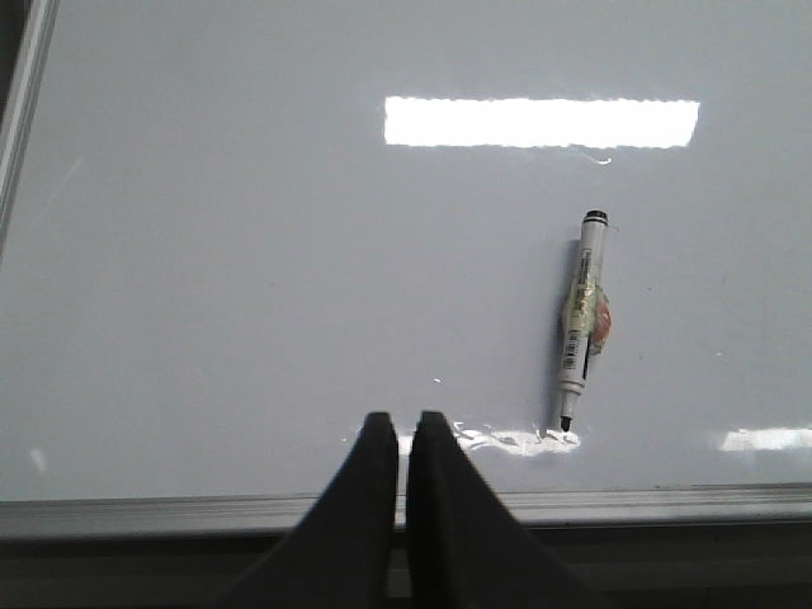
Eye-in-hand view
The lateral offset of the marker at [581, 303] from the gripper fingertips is 10.6 cm to the right.
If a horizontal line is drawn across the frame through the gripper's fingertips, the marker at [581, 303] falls above it.
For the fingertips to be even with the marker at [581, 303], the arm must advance 23.9 cm.
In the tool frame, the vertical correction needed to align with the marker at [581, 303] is 7.0 cm down.
